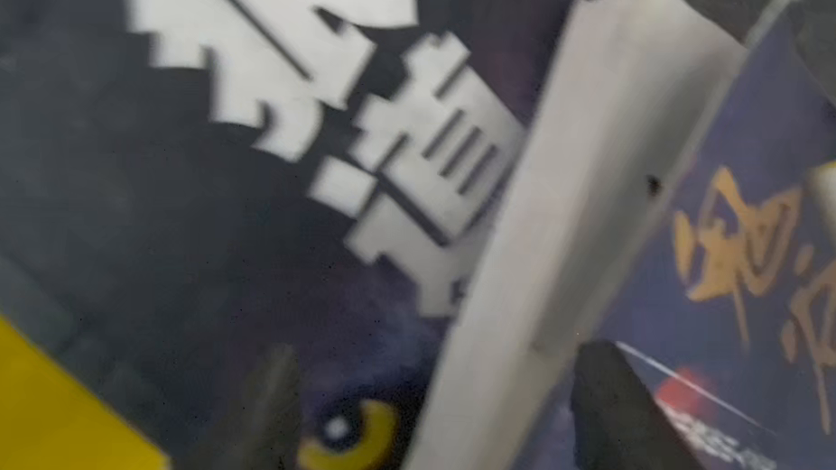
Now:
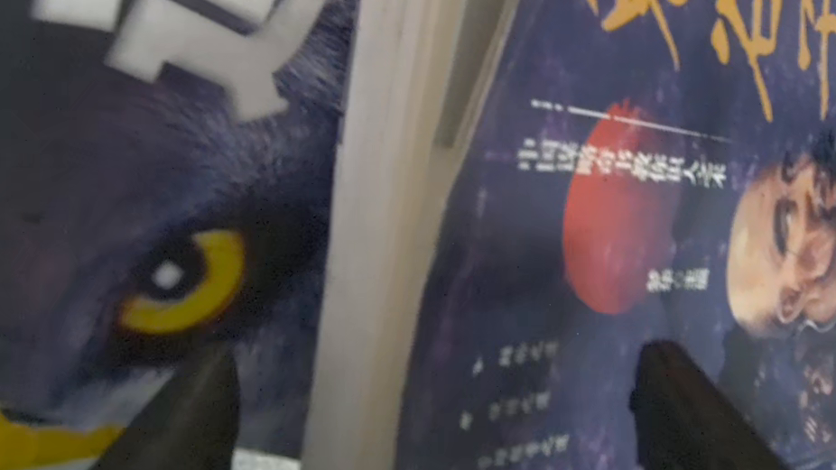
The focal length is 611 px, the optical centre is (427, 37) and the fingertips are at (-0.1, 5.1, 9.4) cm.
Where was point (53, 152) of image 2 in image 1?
[289, 300]
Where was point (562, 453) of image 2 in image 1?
out of view
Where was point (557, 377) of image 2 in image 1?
out of view
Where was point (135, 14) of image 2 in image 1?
[373, 210]
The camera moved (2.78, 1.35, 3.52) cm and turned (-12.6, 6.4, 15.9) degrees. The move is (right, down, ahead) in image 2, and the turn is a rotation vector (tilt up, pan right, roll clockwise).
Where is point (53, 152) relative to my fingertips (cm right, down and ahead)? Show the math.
Same point in image 1: (289, 300)
Lens distortion: small
Corrected for the turn = (289, 300) rotated by (12.6, -6.4, -15.9) degrees = (285, 193)
Disparity in x = 285 - 53 = 232 px
Pixels from centre = 285 - 427 = -142 px
Depth = (focal length · move right - pixels from centre · move ahead) / disparity = (611 · 2.78 - (-142) · 3.52) / 232 = (1698.58 - (-499.84)) / 232 = 2198.42 / 232 = 9.5 cm
Right of the camera = (x - centre x) · depth / focal length = (53 - 427) · 9.5 / 611 = -5.8 cm
Down from the camera = (y - centre y) · depth / focal length = (152 - 37) · 9.5 / 611 = 1.8 cm
Offset = (right, down, depth) - fingertips = (-5.8, 1.8, 9.5) - (-0.1, 5.1, 9.4) = (-5.7, -3.3, 0.1) cm
Between the fingers? no
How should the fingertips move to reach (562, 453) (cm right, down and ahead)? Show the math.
Same point in image 1: out of view, so can't triangulate
Depth by eye ≈ 11.2 cm
Right of the camera ≈ 2.5 cm
Down from the camera ≈ 7.2 cm
Offset = (right, down, depth) - fingertips = (2.5, 7.2, 11.2) - (-0.1, 5.1, 9.4) = (2.6, 2.1, 1.8) cm
Between the fingers? no
